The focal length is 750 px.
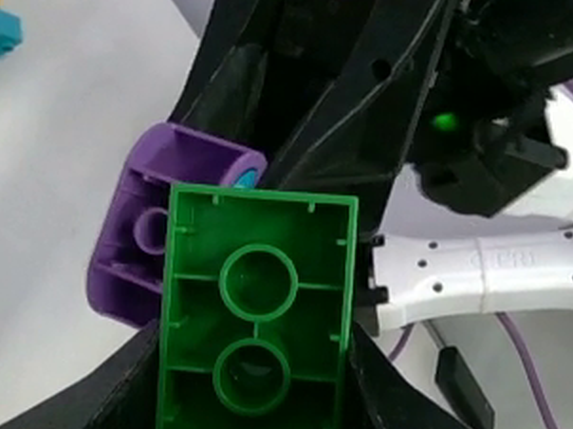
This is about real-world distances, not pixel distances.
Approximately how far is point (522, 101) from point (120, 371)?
0.940 ft

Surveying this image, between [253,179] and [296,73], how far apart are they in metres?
0.061

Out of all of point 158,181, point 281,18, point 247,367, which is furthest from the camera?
point 281,18

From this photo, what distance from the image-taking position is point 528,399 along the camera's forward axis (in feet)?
3.867

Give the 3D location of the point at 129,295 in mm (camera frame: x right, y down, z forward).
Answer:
(-44, 23, 210)

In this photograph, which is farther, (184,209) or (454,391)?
(454,391)

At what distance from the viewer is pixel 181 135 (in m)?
0.225

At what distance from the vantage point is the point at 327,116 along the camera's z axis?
0.234 metres

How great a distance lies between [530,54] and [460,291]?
0.246 meters

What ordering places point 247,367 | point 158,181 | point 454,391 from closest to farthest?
point 247,367
point 158,181
point 454,391

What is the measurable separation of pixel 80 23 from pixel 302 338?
0.544 meters

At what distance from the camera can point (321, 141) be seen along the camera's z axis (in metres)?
0.232

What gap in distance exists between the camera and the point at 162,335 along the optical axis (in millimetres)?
125

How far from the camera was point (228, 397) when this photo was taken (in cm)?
12.1

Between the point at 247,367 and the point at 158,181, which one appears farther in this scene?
the point at 158,181

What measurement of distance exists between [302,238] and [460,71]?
23.9 centimetres

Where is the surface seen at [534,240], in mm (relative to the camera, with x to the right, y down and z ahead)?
(177, 19, 530)

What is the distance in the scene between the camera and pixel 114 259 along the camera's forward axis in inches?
8.24

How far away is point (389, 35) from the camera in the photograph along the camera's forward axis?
0.784 feet

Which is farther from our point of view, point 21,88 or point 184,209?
point 21,88

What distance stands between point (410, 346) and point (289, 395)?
87.8cm

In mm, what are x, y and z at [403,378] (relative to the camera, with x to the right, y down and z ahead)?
(17, 25, 110)

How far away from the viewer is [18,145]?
515 millimetres
